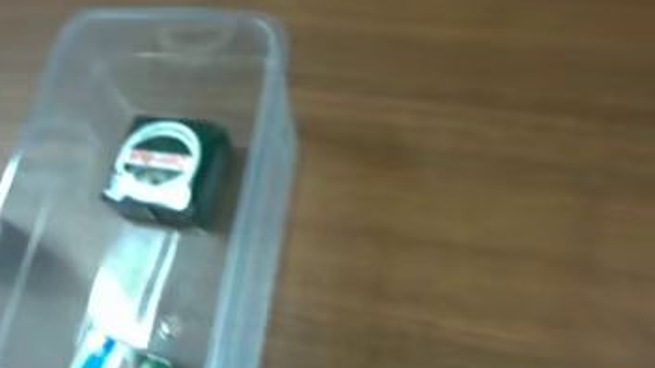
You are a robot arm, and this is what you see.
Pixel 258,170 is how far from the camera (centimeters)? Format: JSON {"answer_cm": 29.6}
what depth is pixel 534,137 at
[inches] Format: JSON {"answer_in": 15.1}
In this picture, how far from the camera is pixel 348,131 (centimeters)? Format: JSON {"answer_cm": 40.4}
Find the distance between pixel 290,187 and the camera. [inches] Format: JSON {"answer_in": 15.2}
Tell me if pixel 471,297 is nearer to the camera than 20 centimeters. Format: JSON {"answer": false}
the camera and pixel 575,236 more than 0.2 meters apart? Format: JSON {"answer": true}
